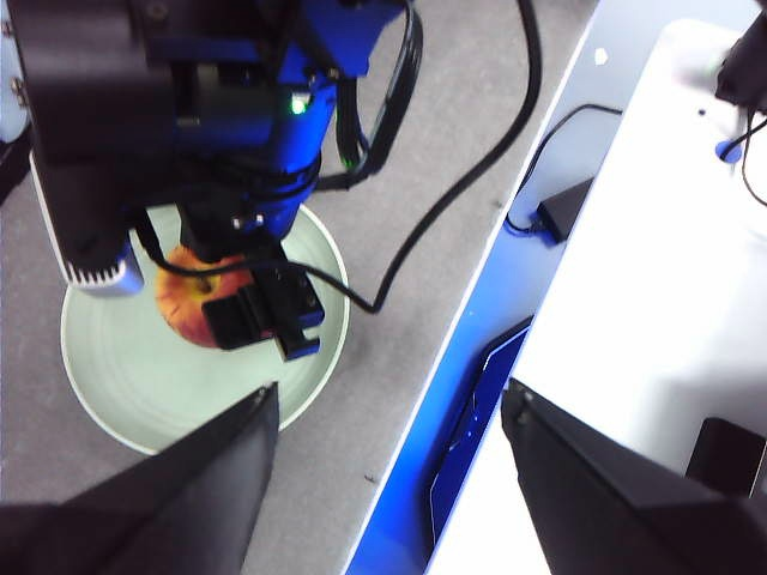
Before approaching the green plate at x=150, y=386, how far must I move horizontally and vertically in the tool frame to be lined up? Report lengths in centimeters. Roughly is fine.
17 cm to the left and 13 cm down
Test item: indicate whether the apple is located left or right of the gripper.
left
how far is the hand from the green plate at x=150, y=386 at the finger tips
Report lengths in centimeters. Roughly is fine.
about 30 cm
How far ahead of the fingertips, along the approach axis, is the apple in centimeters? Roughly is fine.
about 19 cm
